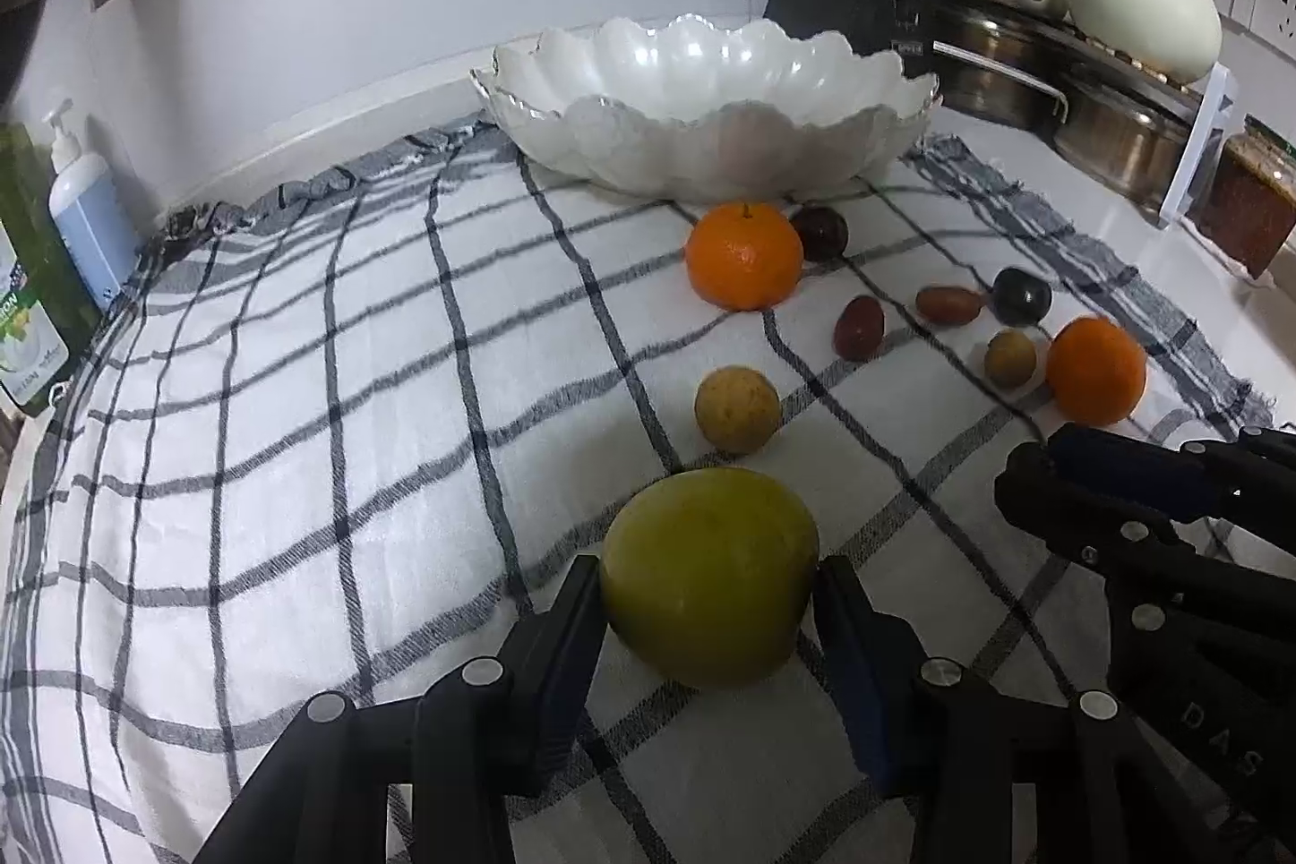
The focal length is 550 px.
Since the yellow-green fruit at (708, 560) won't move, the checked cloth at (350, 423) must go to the right in the image to meet it.
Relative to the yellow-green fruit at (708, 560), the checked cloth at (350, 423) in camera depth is farther.
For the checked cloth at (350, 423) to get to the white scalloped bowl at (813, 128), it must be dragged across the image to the right.
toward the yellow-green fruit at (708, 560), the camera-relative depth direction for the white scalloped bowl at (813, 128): closer
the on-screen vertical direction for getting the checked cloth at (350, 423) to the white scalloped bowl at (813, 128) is up
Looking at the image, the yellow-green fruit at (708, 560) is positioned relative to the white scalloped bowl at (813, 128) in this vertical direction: down.
